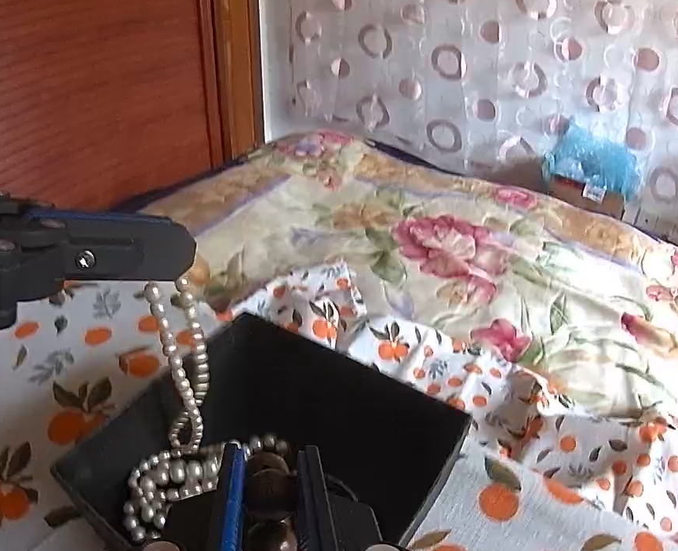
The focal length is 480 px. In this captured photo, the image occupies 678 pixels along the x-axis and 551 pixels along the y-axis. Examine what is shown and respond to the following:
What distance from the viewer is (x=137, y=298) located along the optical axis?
344mm

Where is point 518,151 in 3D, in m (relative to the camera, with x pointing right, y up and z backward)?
(0.731, 0.511, -1.827)

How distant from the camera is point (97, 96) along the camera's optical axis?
35.60 inches

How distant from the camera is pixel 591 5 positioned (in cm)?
139.7

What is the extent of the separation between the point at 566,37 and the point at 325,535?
6.333 feet

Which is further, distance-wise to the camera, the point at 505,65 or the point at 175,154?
the point at 505,65

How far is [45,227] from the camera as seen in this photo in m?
0.10

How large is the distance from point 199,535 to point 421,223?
1.05 meters

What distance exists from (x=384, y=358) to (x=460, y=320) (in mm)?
187

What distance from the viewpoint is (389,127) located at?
2.04m

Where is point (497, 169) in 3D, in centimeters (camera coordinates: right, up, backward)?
(65.7, 44.8, -189.8)

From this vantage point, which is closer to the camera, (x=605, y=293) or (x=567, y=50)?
(x=605, y=293)

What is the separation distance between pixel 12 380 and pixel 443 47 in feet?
6.22

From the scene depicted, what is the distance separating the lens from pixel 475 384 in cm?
64.5

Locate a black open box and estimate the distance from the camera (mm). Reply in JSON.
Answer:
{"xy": [352, 395], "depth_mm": 220}

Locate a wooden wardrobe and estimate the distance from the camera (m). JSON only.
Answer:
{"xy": [54, 10], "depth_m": 0.732}

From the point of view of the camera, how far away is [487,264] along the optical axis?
952 mm

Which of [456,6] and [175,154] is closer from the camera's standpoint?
[175,154]

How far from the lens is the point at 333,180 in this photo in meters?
1.23

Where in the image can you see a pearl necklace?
(187, 363)
